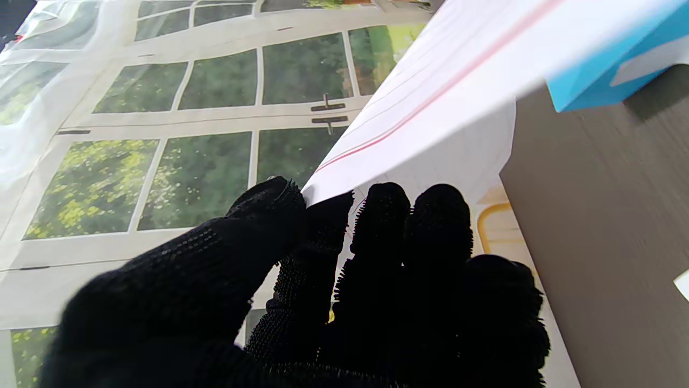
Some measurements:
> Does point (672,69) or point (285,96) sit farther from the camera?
point (285,96)
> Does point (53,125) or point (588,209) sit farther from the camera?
point (53,125)
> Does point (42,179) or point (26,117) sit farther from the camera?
point (26,117)
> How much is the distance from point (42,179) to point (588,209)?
30.1 inches
